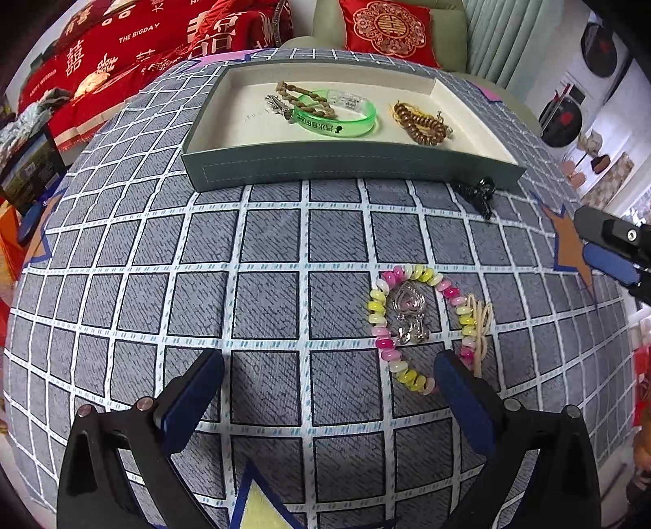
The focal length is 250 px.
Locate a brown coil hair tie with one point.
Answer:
(419, 121)

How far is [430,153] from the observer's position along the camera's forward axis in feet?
0.490

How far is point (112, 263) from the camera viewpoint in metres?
0.123

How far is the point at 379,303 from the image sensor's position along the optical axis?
0.128 meters

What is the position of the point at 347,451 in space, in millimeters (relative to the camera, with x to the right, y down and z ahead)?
(9, 81, 97)

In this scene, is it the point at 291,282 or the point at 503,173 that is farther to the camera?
the point at 503,173

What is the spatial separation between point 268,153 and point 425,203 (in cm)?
11.1

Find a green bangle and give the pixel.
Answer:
(337, 116)

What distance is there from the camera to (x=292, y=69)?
0.749 ft

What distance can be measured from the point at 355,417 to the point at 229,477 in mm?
70

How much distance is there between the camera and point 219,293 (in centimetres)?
12.3

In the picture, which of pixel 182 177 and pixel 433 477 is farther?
pixel 182 177

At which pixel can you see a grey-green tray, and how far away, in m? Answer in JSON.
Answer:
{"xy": [349, 167], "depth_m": 0.156}

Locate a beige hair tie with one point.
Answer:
(480, 325)

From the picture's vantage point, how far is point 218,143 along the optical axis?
0.568 ft

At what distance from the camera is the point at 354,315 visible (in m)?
0.127

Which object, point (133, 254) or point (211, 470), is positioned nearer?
point (211, 470)

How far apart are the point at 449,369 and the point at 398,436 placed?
1.73 inches

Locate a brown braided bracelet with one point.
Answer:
(305, 99)

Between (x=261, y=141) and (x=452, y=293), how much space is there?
0.181m

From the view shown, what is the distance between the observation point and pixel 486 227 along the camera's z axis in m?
0.166

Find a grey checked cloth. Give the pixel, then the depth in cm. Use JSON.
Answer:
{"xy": [265, 293], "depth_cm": 12.7}

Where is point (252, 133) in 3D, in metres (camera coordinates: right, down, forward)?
(-0.065, -0.124, 0.182)
